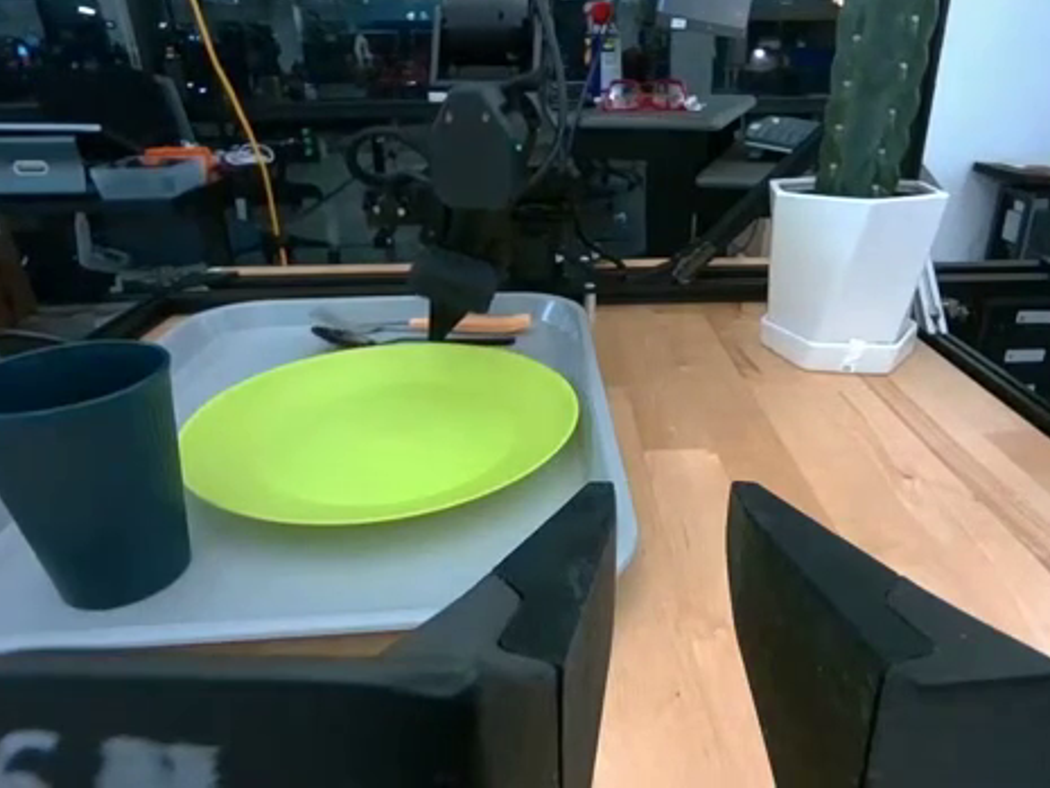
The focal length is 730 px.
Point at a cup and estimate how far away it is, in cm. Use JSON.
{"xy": [62, 414], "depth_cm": 28.1}
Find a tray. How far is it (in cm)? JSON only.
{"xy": [283, 581], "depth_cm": 35.0}
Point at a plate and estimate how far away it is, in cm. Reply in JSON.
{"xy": [366, 434], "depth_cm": 47.9}
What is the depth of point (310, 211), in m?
3.13
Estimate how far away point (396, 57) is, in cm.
327.6
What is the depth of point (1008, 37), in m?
2.25
